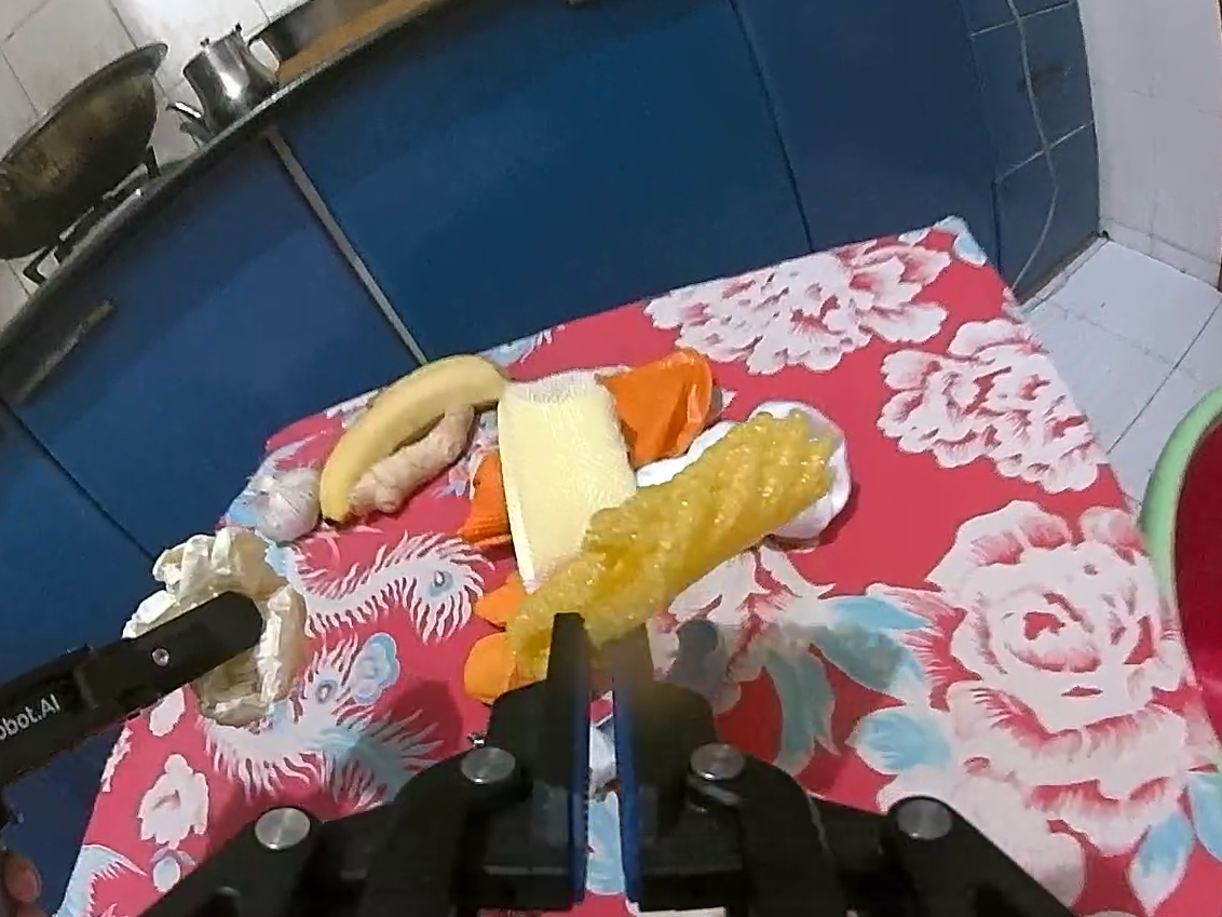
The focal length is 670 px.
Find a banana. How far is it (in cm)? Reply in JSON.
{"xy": [467, 379], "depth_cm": 40.2}
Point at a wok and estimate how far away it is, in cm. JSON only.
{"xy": [95, 135], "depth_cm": 51.7}
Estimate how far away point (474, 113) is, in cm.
54.2
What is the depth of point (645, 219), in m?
0.662
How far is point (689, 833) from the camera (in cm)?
7.2
